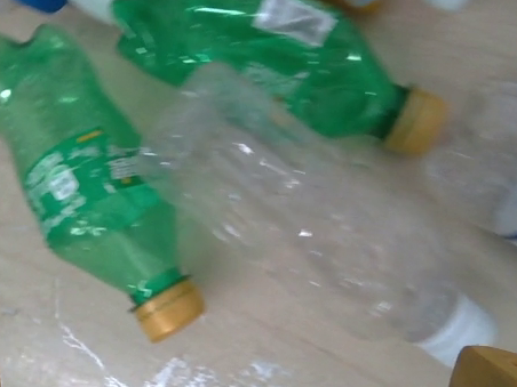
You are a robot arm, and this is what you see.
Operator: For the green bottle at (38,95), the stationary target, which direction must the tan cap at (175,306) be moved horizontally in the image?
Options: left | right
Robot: left
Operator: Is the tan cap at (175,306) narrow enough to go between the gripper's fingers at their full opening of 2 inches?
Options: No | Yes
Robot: Yes
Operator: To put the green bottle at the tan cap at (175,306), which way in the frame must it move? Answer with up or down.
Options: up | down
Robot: down
